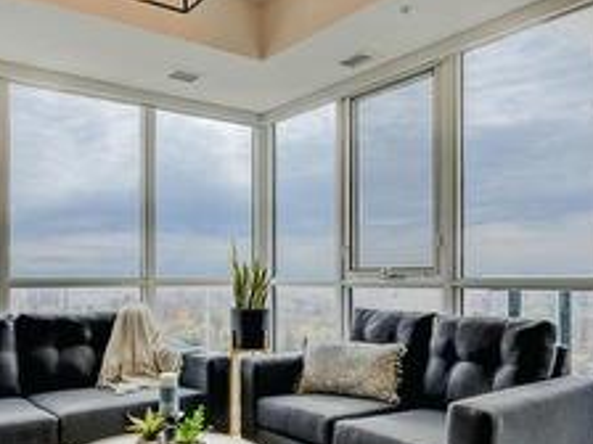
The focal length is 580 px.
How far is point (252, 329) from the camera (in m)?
3.490
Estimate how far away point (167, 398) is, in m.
2.367
